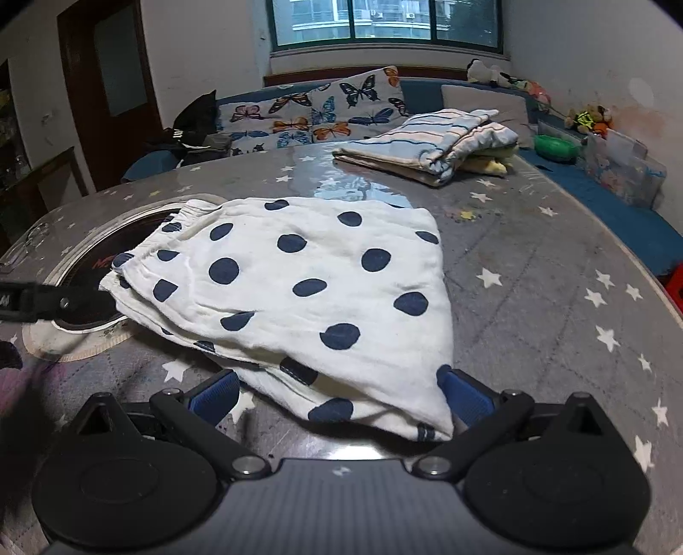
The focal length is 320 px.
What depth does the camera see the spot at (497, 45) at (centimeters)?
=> ~191.0 centimeters.
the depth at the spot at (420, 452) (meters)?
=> ~0.142 meters.
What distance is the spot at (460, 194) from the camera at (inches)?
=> ~13.7 inches.
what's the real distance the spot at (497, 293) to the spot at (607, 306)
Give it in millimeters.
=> ~107 millimeters.
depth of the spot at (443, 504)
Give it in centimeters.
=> ~4.5 centimeters.
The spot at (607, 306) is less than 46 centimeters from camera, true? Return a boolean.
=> True
